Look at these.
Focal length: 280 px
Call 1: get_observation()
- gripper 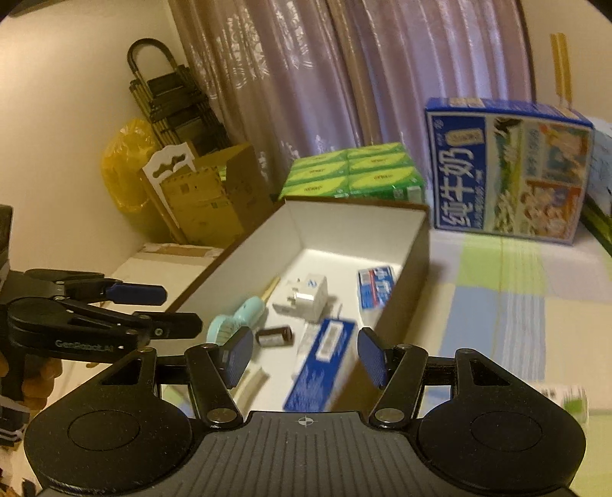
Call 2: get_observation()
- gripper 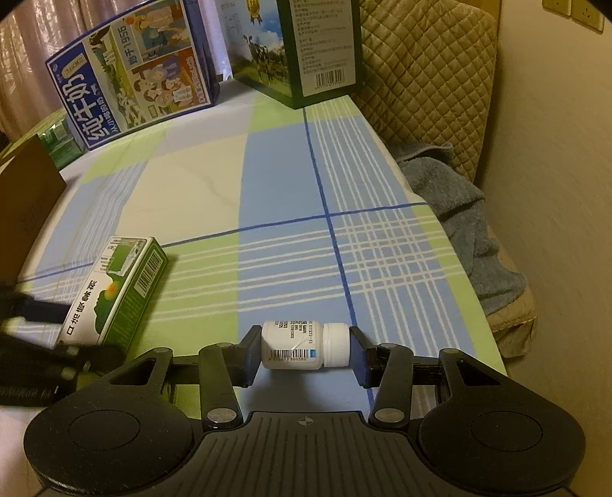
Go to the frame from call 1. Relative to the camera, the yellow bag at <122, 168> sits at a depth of 1.139 m.
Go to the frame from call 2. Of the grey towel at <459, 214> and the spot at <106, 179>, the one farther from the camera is the grey towel at <459, 214>.
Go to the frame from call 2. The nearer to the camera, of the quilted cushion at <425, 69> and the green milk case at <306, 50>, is the green milk case.
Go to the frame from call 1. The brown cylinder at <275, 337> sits 0.378 m from the camera.
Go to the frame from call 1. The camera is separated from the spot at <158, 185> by 1.204 m.
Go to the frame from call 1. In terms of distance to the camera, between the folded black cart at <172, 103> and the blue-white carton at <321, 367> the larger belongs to the folded black cart.
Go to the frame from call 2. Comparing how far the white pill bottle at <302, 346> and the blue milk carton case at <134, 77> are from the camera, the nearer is the white pill bottle.
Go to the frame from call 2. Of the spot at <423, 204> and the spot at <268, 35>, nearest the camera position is the spot at <423, 204>.
